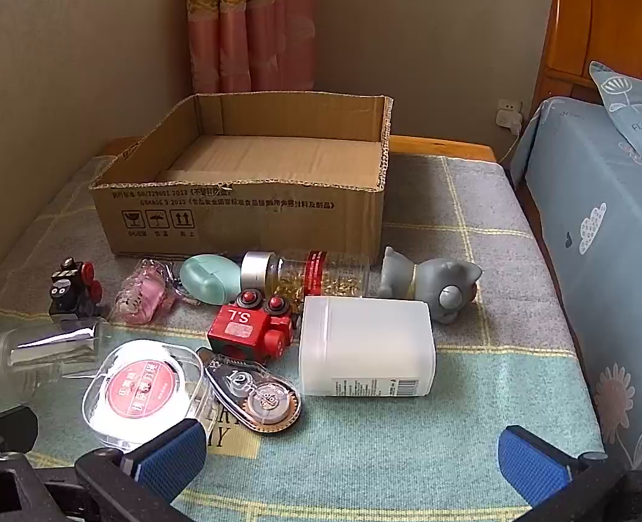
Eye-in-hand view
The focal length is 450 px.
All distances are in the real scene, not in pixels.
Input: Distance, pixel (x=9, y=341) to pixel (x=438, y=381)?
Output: 304 mm
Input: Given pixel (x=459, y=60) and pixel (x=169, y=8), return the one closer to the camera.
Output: pixel (x=169, y=8)
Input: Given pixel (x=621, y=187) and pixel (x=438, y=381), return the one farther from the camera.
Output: pixel (x=621, y=187)
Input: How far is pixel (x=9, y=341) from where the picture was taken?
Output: 260 mm
